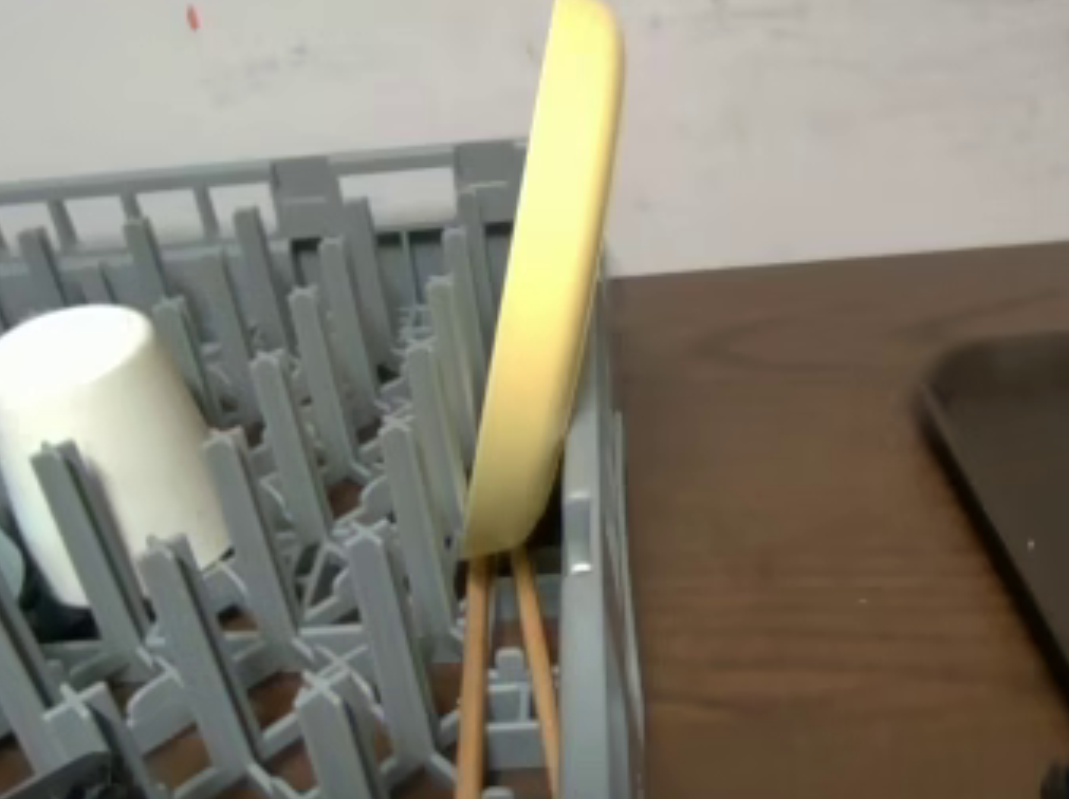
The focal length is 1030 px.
Which half of a mirrored copy of this photo contains the white cup, right or left?
right
Measuring sideways from the white cup, which edge of the frame, left or right, could a ruler reach only in the longest distance?
right
